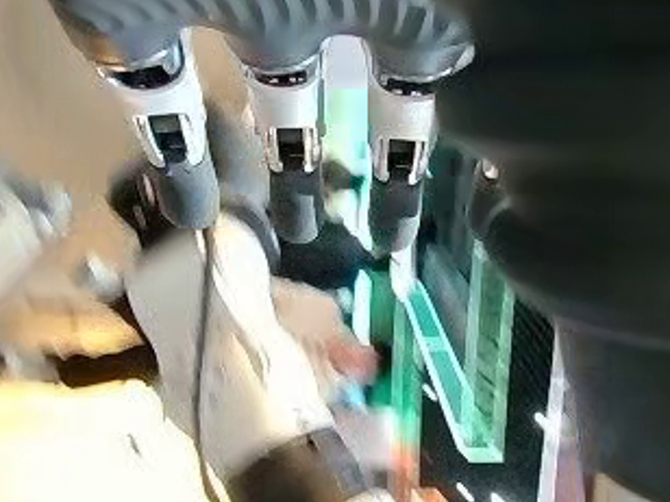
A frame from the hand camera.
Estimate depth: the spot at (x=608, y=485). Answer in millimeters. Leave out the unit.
79

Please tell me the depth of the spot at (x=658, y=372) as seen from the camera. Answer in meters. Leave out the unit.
0.068

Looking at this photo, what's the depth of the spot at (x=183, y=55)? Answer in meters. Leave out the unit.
0.134

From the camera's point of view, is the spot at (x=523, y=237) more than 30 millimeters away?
Yes

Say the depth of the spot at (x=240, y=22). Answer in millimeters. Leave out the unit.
89

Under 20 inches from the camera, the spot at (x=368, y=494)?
Yes

